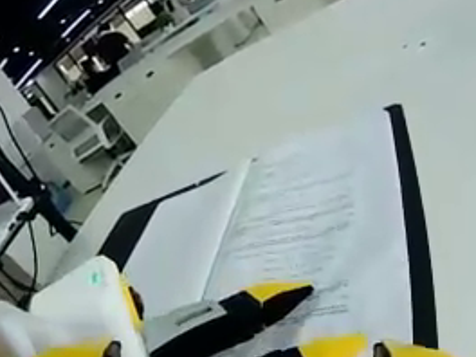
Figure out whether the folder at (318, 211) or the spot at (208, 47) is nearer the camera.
the folder at (318, 211)

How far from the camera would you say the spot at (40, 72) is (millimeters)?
about 5163 mm

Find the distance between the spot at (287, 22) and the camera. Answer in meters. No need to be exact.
about 2.33 m

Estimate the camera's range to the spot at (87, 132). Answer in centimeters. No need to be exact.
about 324 cm

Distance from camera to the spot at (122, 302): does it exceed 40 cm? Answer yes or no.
no

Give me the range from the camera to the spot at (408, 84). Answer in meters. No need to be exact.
about 0.43 m

